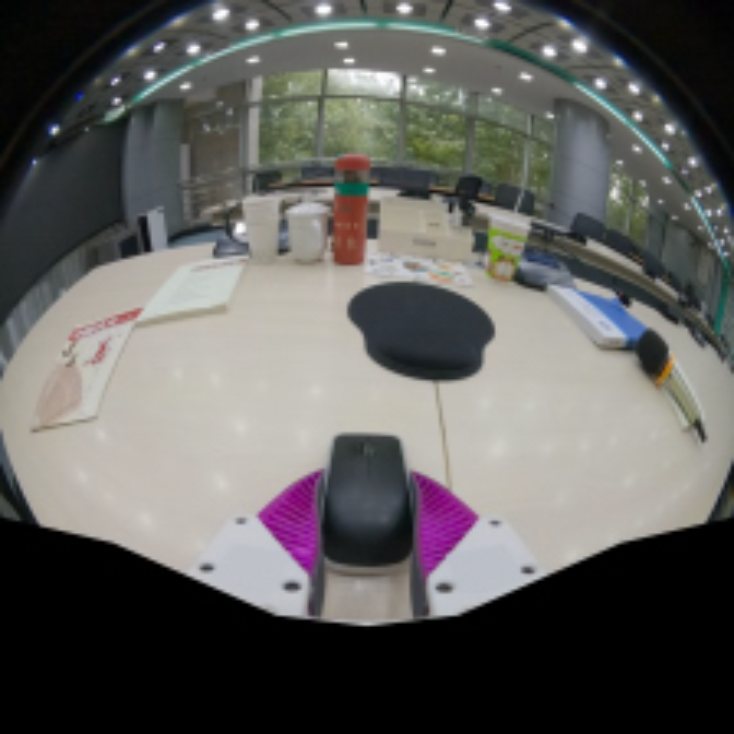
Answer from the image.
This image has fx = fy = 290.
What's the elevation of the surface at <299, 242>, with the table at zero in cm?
Around 4.7 cm

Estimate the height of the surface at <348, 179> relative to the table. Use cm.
Around 17.4 cm

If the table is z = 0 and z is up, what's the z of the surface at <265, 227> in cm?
Around 8.0 cm

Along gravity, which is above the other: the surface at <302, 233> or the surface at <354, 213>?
The surface at <354, 213>

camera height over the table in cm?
Around 19.8 cm

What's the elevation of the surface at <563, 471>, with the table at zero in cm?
Around 0.0 cm

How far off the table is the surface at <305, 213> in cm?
Around 10.7 cm

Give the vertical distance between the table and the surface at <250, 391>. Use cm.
Around 0.0 cm

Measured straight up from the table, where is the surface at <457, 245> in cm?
Around 3.9 cm

